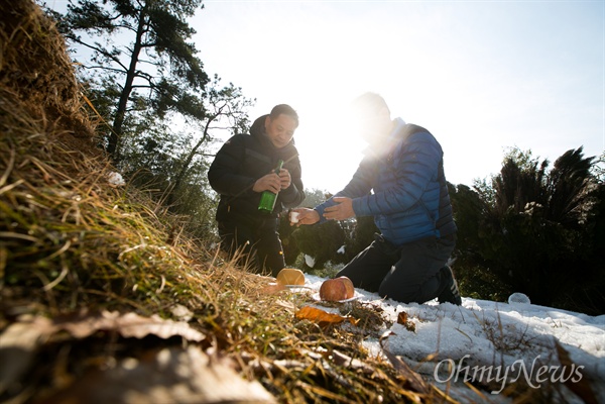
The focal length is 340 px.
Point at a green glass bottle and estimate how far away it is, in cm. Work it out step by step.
Position in the image: (269, 195)
Endpoints: (264, 212), (281, 160)
Apparent size = sqrt((281 - 264)**2 + (212 - 160)**2) = 55 px
Physical size ~ 31.0 cm
Depth = focal length * physical size / apparent size = 340 * 31.0 / 55 = 191.6 cm
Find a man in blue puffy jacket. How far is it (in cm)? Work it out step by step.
Position in the image: (396, 210)
Endpoints: (372, 93), (414, 301)
Apparent size = sqrt((414 - 372)**2 + (301 - 93)**2) = 212 px
Physical size ~ 112.9 cm
Depth = focal length * physical size / apparent size = 340 * 112.9 / 212 = 181.1 cm
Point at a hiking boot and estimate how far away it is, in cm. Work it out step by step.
Position in the image: (449, 288)
Endpoints: (445, 266), (452, 303)
Apparent size = sqrt((452 - 445)**2 + (303 - 266)**2) = 38 px
Physical size ~ 20.9 cm
Depth = focal length * physical size / apparent size = 340 * 20.9 / 38 = 187.0 cm
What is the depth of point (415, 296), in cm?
174.2
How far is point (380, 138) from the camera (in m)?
1.965
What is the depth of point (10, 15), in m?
0.753
